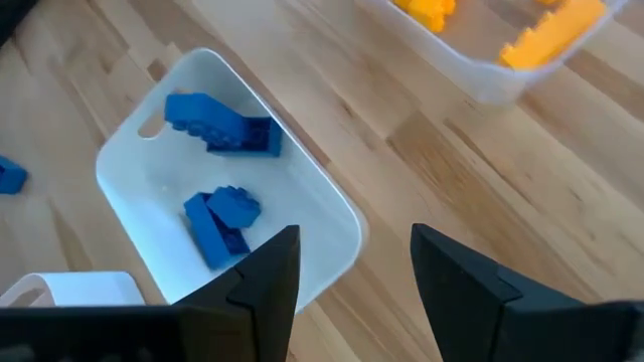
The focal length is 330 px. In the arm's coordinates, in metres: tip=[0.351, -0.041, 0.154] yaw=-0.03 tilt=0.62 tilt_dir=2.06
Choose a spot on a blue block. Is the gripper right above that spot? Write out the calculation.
Blue block: pixel (233, 205)
Spot straight below the gripper: (407, 238)
Error right in the picture ≈ -0.137 m
Error up in the picture ≈ 0.027 m
Picture right, in the arm's axes = (cos(yaw), sin(yaw)) = (cos(-0.03), sin(-0.03)) = (1.000, -0.030)
Picture up, in the arm's axes = (-sin(yaw), cos(yaw)) = (0.030, 1.000)
Move = error right × picture right + error up × picture up = -0.137 × (1.000, -0.030) + 0.027 × (0.030, 1.000) = (-0.136, 0.031) m
Goal = tip + move = (0.351, -0.041) + (-0.136, 0.031) = (0.215, -0.010) m
Length of the move = √((-0.136)² + 0.031²) = 0.139 m
Lined up (within 0.02 m)? 0.139 ≥ 0.02, so no
